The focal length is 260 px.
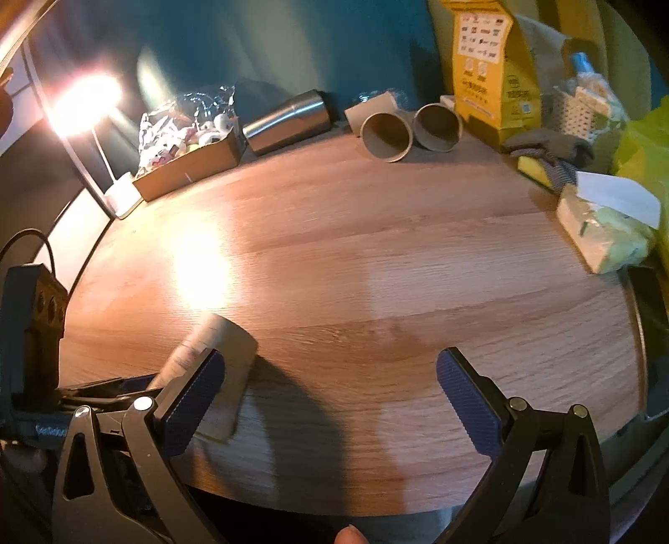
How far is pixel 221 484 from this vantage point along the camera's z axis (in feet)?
0.446

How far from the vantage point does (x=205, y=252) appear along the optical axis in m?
0.299

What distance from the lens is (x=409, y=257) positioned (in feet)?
0.742

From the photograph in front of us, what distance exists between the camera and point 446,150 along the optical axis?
31.7 cm

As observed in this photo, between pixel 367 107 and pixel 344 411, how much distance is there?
0.416 m

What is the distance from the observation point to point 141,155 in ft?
1.256

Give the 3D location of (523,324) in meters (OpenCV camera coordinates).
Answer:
(0.152, 0.039, 0.160)

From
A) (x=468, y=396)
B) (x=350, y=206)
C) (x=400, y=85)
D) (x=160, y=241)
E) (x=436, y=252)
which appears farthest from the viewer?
(x=400, y=85)

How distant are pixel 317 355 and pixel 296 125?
1.283ft

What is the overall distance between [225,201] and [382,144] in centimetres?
25.1

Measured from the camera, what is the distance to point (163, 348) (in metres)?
0.223

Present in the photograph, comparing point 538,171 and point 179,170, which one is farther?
point 179,170

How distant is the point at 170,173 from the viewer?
416 millimetres

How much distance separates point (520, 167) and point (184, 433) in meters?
0.403

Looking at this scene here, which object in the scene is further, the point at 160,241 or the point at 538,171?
the point at 160,241

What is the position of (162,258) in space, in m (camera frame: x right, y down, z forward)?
(-0.243, -0.024, 0.316)

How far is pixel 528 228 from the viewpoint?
8.23 inches

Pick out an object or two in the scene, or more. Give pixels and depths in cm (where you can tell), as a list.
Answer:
- yellow bag (485, 63)
- steel tumbler (289, 121): 39.3 cm
- tissue pack (602, 226)
